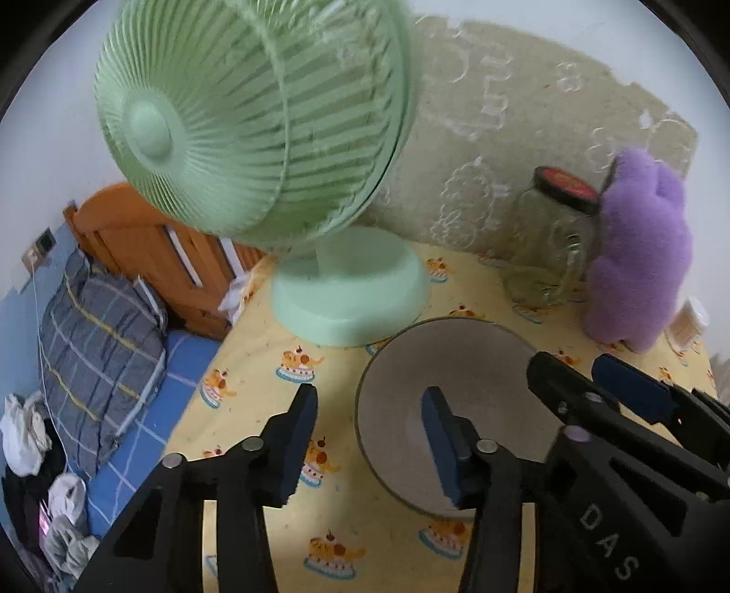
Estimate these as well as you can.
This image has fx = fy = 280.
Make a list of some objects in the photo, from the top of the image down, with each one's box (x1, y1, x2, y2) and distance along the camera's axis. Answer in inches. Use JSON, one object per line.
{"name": "glass jar", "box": [500, 167, 599, 308], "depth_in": 7.8}
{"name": "round gray placemat", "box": [355, 317, 562, 518], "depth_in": 6.9}

